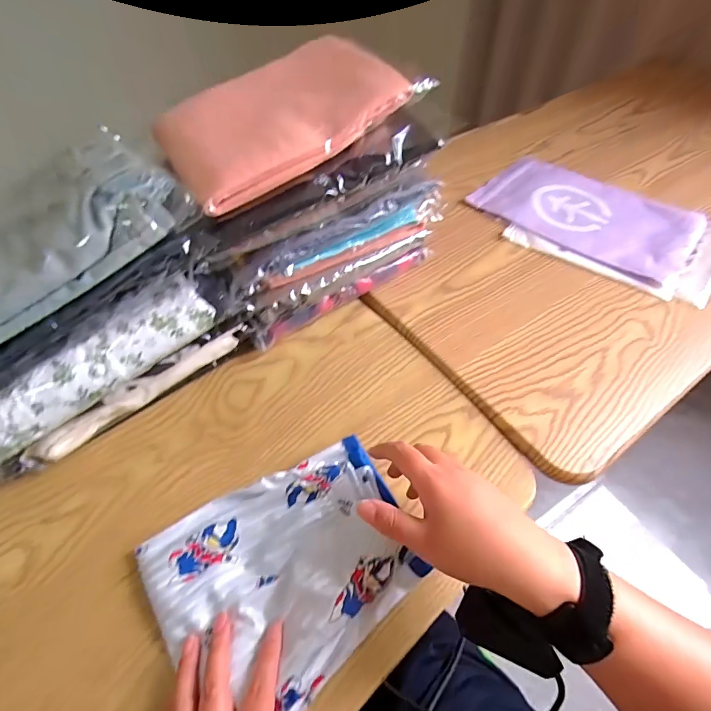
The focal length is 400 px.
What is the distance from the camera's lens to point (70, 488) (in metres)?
0.390

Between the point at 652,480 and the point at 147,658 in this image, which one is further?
the point at 652,480

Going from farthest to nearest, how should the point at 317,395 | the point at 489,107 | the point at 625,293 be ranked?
the point at 489,107
the point at 625,293
the point at 317,395

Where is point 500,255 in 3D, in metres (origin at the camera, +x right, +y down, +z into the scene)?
(0.209, -0.144, 0.573)

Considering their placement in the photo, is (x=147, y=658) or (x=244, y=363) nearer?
(x=147, y=658)

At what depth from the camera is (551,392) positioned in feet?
1.433

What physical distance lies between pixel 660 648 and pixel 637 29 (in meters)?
1.451

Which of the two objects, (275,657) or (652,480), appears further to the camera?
(652,480)

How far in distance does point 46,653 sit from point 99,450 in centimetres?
16.5

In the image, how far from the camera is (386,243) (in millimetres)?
504

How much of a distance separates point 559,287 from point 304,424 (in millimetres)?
381

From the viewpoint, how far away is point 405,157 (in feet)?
1.380

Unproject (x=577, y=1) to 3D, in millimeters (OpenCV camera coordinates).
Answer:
(622, -992, 1102)

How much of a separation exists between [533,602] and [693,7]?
4.708ft

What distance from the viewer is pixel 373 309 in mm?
523

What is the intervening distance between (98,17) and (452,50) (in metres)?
1.148

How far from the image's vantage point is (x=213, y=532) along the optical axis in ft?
1.116

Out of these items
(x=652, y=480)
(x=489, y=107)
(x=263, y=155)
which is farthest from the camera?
(x=489, y=107)

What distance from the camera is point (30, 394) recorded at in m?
0.323

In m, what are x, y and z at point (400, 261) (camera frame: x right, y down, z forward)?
(0.062, -0.128, 0.540)

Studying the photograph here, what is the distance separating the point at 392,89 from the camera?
0.384m

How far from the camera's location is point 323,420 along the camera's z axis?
43.1 centimetres

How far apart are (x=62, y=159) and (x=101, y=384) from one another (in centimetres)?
21.4
